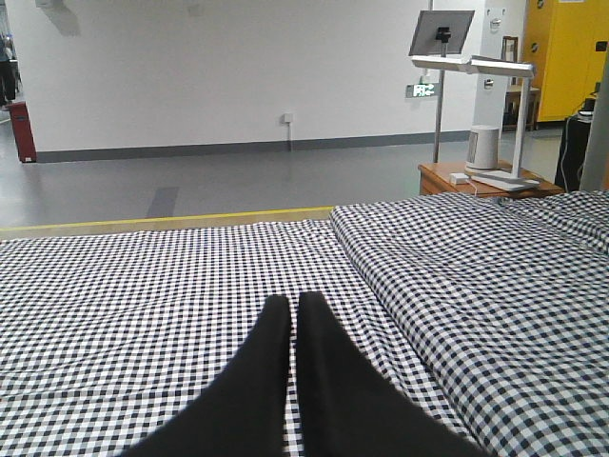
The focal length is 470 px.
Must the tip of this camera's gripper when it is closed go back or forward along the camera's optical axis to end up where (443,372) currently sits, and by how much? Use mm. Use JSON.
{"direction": "forward", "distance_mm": 634}

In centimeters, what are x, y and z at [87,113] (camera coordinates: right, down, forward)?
(-191.3, -87.8, 440.1)

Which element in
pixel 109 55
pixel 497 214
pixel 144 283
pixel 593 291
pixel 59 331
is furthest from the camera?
pixel 109 55

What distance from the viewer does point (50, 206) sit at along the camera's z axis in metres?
3.352

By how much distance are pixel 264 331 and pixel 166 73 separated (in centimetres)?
459.5

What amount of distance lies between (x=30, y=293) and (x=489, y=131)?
67.37 inches

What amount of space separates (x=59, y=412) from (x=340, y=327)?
31.31 inches

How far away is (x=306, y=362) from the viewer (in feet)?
0.303

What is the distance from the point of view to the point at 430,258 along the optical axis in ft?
3.591

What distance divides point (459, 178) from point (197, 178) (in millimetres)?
2472

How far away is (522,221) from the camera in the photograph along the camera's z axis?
1.230 m

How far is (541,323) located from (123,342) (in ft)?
2.481

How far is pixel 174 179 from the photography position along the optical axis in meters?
3.848

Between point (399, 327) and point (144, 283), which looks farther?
point (144, 283)

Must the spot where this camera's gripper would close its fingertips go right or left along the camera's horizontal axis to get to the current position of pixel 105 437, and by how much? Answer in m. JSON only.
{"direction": "left", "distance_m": 0.274}

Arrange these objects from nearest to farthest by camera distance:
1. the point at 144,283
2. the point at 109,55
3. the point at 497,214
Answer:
the point at 144,283 → the point at 497,214 → the point at 109,55

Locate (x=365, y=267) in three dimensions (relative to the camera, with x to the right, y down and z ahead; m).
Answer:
(0.172, 0.140, 1.125)

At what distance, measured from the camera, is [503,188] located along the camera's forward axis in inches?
68.94

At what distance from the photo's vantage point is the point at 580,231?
1246mm

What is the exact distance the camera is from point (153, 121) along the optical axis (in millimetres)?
4486

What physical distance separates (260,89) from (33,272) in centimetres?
355.5

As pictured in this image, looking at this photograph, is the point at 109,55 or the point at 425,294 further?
the point at 109,55

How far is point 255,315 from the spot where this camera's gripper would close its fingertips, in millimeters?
901

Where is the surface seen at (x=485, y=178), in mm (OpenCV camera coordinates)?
(753, -117, 1859)

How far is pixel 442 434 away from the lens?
61 millimetres

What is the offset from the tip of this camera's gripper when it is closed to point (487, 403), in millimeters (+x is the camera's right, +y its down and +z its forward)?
(268, 240, 539)

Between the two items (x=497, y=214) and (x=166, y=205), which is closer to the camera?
(x=497, y=214)
